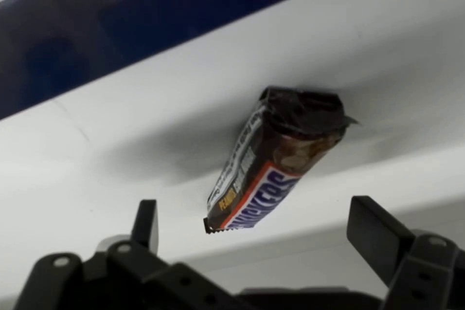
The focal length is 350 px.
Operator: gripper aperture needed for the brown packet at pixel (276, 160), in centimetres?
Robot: A gripper closing on the brown packet at pixel (276, 160) needs an opening of about 3.3 cm.
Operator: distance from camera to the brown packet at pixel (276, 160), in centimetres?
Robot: The estimated depth of the brown packet at pixel (276, 160) from the camera is 13.6 cm.
